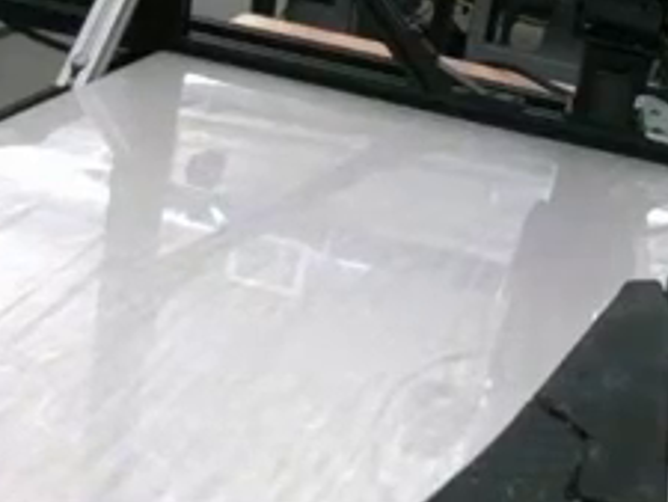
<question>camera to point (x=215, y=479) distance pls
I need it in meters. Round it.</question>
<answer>0.36</answer>
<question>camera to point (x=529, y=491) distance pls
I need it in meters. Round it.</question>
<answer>0.06</answer>
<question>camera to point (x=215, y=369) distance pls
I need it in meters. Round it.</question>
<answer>0.42</answer>
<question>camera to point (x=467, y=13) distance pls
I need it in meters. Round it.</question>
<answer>2.89</answer>
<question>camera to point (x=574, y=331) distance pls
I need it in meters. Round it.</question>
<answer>0.47</answer>
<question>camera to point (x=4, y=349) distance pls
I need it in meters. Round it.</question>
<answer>0.41</answer>
